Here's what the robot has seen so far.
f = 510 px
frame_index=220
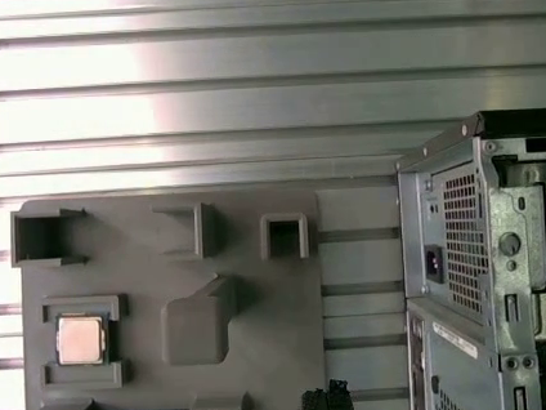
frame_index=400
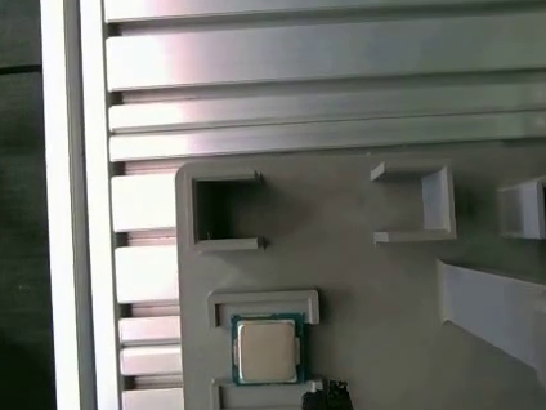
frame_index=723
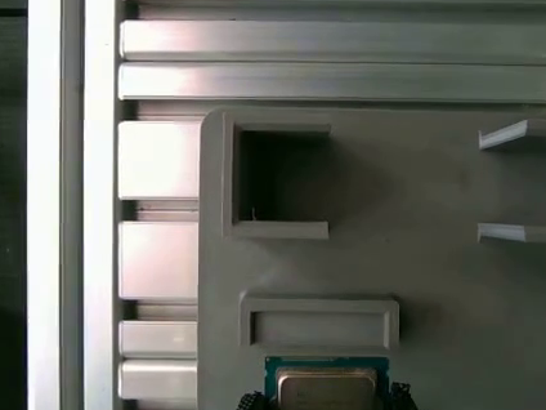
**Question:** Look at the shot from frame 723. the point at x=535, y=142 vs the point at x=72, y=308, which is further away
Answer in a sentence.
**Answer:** The point at x=72, y=308 is further.

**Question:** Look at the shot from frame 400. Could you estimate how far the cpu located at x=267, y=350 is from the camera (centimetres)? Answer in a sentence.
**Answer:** I'd estimate 26.3 centimeters.

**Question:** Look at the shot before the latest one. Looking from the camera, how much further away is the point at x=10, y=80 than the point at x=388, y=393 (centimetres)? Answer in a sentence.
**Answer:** That's about 92.8 centimeters.

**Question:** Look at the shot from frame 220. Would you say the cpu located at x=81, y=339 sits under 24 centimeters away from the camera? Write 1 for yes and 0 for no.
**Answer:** 0

